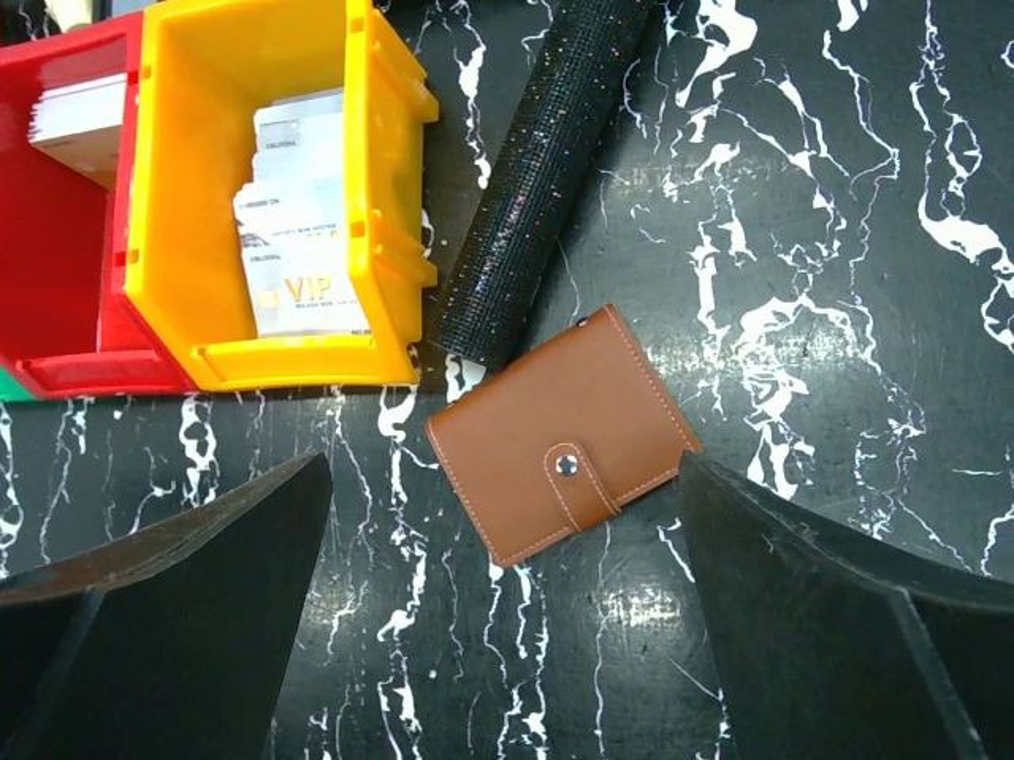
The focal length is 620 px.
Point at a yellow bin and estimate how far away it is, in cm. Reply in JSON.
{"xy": [219, 59], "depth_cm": 30.9}
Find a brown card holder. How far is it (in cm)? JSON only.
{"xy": [575, 431], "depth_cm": 27.1}
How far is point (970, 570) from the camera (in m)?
0.236
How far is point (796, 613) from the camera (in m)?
0.090
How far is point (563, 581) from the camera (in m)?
0.284
